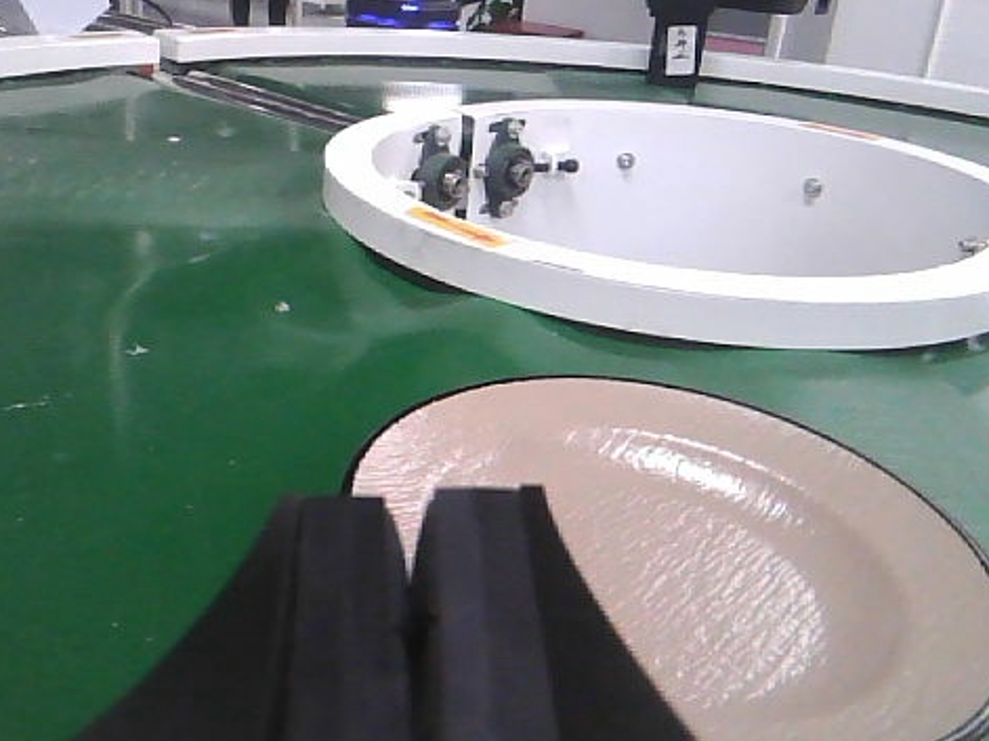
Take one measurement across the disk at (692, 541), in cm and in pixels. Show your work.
Real size ~ 21.6 cm
Endpoints: (467, 389), (980, 736)
Size in the image = sqrt((980 - 467)**2 + (736 - 389)**2) = 619 px
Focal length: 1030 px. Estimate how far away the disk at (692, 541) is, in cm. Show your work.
Depth = focal length * real size / size in the image = 1030 * 21.6 / 619 = 35.9 cm
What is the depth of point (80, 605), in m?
0.36
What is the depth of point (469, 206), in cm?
107.0
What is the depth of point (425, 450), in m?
0.40
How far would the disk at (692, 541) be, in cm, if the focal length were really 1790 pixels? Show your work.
Depth = focal length * real size / size in the image = 1790 * 21.6 / 619 = 62.5 cm
